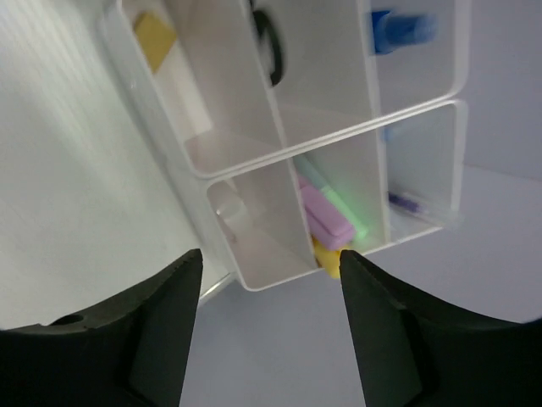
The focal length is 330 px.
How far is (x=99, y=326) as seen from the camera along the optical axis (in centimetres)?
6.7

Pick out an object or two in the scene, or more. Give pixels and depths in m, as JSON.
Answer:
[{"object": "box", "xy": [254, 228], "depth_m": 0.289}]

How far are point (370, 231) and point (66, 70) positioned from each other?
0.218m

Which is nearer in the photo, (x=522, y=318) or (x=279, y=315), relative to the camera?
(x=522, y=318)

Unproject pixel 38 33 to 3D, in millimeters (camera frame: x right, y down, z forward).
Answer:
(-127, -93, 177)

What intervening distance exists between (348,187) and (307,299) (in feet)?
0.434

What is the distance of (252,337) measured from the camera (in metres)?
0.301

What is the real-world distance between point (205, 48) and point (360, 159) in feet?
0.379

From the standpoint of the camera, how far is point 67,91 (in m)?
0.193

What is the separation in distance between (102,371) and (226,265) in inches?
7.21

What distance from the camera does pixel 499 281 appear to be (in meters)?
0.276

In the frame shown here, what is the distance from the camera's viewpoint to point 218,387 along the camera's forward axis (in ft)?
0.905

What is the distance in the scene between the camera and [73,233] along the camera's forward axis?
0.723 ft

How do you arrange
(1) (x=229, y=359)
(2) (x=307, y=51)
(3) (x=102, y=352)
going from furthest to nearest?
(1) (x=229, y=359)
(2) (x=307, y=51)
(3) (x=102, y=352)

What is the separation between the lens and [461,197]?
0.365m

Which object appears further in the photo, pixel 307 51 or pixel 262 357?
pixel 262 357

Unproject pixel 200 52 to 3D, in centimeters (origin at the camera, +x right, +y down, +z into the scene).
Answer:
(-4.6, -9.4, 20.2)

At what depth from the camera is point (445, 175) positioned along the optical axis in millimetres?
223
